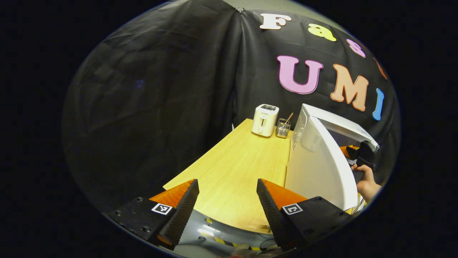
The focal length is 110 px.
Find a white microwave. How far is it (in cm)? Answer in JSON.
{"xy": [315, 168], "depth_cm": 16.7}
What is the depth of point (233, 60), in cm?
66.8
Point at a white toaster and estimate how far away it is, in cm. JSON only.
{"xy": [265, 120], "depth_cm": 57.9}
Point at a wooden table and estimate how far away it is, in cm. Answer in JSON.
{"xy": [232, 172], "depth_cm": 36.3}
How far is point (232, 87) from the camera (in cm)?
80.8
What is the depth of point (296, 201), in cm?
7.1
